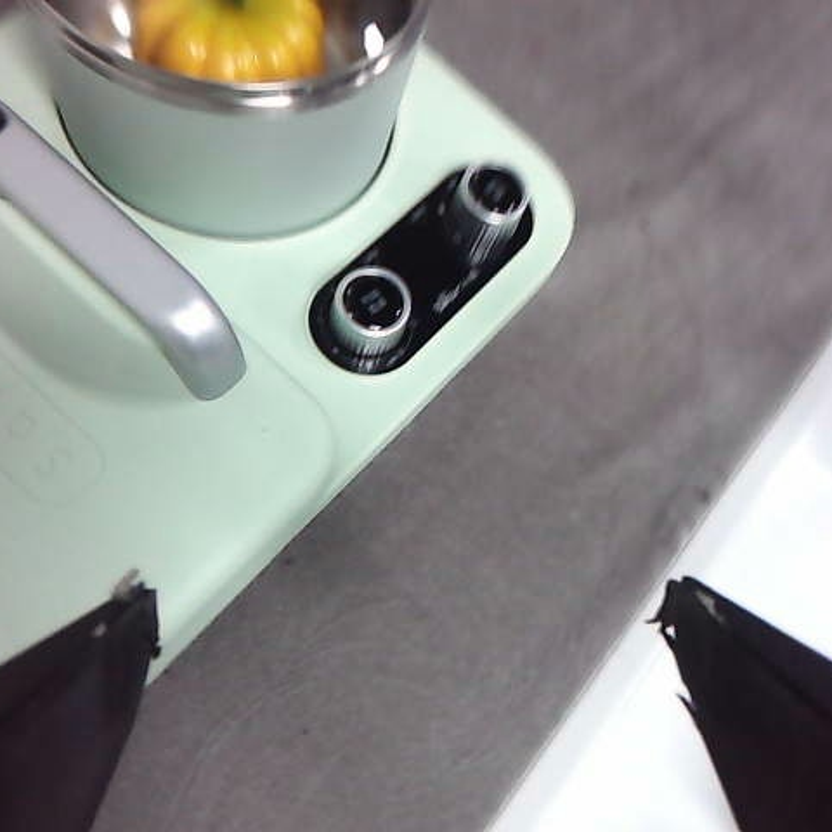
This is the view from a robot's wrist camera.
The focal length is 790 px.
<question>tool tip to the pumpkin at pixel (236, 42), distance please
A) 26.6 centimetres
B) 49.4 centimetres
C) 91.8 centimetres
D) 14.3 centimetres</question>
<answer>A</answer>
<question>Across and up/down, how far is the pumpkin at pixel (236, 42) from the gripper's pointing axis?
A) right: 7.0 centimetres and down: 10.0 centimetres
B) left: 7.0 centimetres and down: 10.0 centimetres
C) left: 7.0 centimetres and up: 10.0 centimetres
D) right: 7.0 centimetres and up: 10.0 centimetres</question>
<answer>C</answer>
